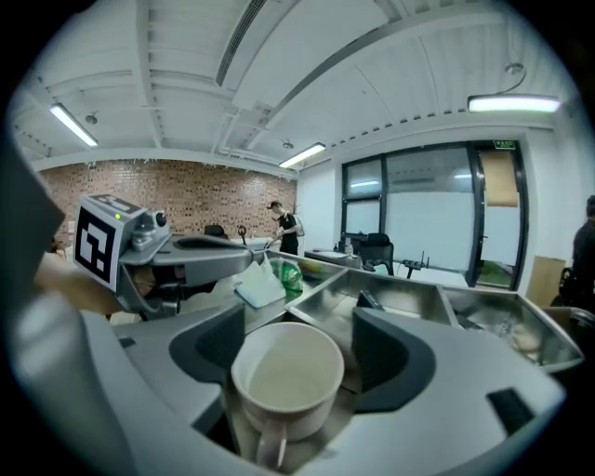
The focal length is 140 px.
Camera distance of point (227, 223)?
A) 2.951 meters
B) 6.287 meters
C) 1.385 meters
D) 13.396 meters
A)
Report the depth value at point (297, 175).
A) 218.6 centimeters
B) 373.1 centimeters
B)
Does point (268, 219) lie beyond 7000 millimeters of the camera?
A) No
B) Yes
A)
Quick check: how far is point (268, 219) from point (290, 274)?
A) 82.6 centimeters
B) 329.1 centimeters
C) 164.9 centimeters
B)
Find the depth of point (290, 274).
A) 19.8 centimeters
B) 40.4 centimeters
B)
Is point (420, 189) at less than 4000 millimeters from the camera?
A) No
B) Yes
B)
